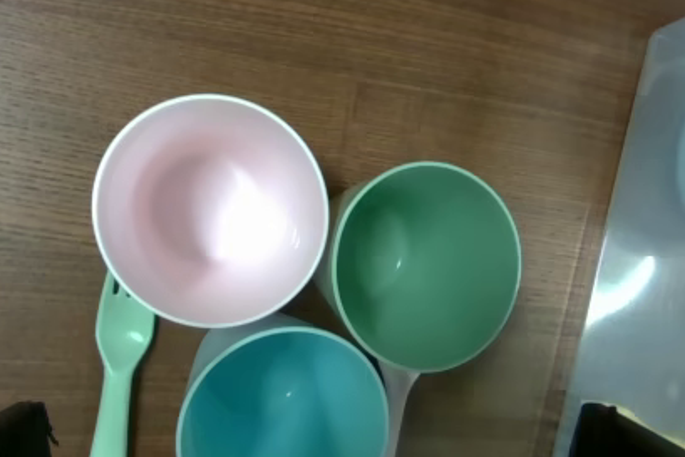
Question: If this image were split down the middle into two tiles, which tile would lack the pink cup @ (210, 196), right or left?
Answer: right

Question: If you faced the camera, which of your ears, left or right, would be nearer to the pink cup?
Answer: right

